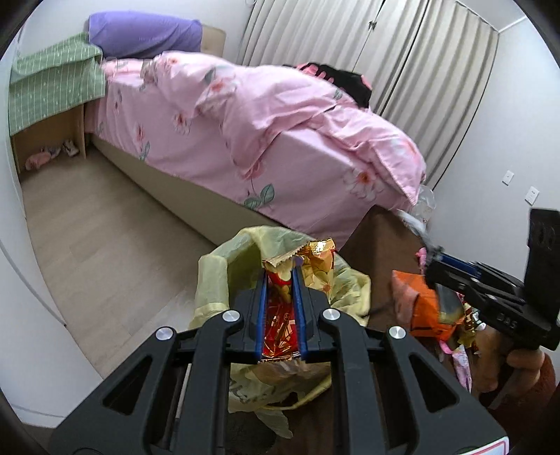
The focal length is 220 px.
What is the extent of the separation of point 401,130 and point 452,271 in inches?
85.95

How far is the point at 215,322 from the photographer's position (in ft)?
0.239

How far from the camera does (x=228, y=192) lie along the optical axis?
67.0cm

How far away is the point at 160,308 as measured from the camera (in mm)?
608

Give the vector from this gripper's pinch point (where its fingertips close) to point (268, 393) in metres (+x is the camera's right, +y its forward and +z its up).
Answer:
(-0.009, 0.041, -0.140)

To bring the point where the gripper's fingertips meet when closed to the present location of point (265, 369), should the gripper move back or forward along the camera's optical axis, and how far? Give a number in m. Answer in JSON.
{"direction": "forward", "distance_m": 0.039}

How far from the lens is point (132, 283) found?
2.040 ft

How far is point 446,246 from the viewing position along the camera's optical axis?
1234 mm

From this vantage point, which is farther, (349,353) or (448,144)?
(448,144)

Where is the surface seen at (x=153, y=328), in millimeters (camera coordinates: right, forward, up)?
(-398, 549, -337)

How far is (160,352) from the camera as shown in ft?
0.178

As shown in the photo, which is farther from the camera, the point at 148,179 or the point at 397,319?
the point at 148,179

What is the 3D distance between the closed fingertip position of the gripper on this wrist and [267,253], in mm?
168

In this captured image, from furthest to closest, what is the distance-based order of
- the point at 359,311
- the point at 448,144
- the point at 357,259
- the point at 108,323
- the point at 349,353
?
the point at 448,144 > the point at 108,323 > the point at 357,259 > the point at 359,311 > the point at 349,353

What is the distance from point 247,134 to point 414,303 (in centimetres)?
48.0

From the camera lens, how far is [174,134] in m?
0.661

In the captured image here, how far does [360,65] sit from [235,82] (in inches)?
76.59

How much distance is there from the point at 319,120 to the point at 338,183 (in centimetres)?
18.2

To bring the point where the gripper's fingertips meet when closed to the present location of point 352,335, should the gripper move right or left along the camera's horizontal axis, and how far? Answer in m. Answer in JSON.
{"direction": "right", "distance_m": 0.026}

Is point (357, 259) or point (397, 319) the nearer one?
point (397, 319)

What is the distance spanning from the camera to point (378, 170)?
0.459 metres

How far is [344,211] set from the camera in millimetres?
541

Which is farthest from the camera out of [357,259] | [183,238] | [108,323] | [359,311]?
[183,238]

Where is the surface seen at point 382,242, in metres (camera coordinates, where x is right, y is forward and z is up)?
(0.201, 0.377, -0.034)

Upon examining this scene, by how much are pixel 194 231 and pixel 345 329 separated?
0.903m

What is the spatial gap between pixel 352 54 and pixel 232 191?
2070 millimetres

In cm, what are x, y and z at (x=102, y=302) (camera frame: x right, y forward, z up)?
(-60.3, 51.9, -27.0)
